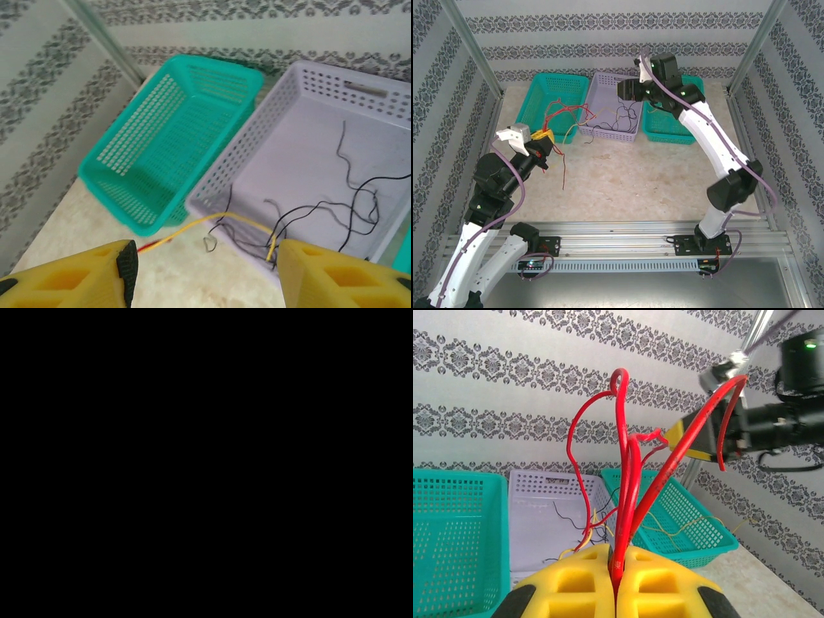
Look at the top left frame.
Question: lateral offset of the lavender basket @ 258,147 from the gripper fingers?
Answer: Right: 102 millimeters.

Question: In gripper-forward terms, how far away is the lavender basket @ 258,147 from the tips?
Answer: 382 millimeters.

